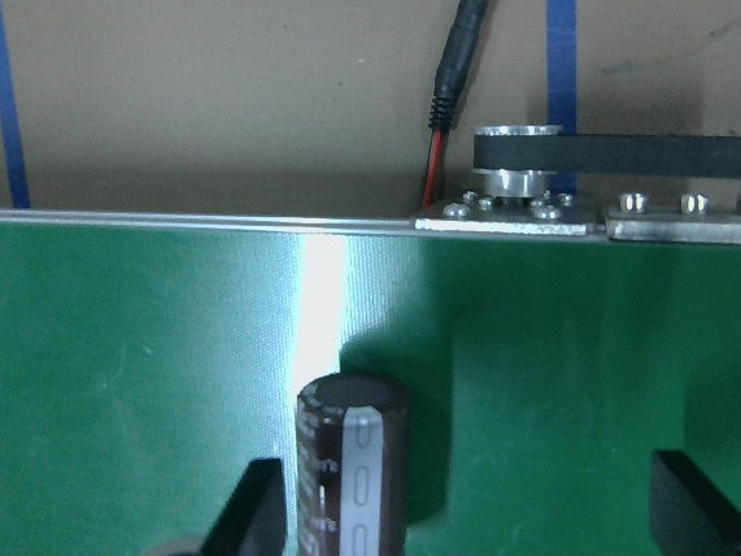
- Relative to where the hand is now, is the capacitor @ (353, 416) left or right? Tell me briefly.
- left
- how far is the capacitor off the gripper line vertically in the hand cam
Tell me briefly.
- 1.6 cm up.
